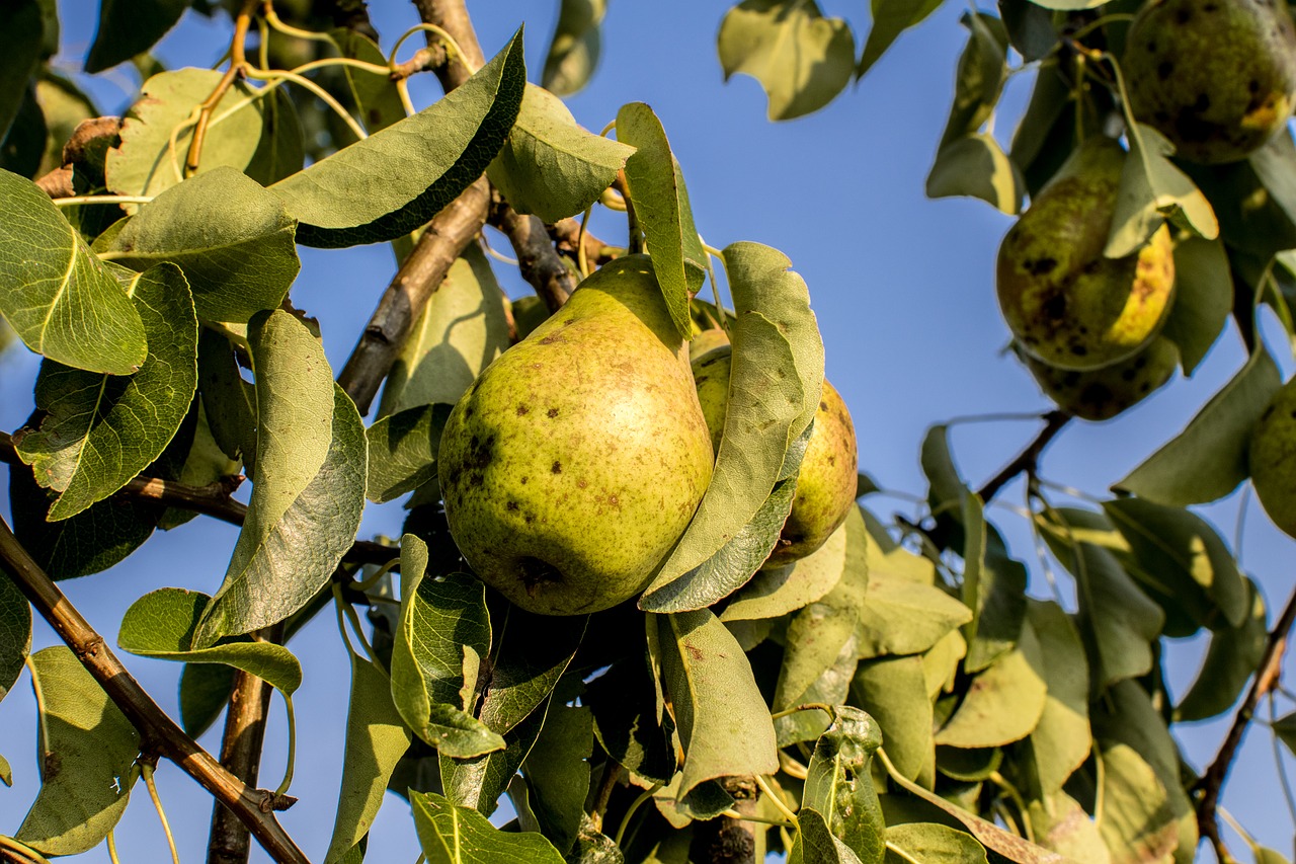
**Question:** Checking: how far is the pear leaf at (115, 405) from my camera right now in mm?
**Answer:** 423 mm

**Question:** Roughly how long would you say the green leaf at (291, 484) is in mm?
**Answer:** 71 mm

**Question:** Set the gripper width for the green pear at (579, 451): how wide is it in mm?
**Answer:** 64 mm

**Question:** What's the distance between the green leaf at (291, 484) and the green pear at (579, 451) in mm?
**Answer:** 68 mm

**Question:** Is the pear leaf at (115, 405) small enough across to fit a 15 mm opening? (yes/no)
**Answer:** no

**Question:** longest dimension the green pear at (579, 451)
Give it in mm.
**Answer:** 90 mm

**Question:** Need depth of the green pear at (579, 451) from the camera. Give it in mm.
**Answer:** 413 mm

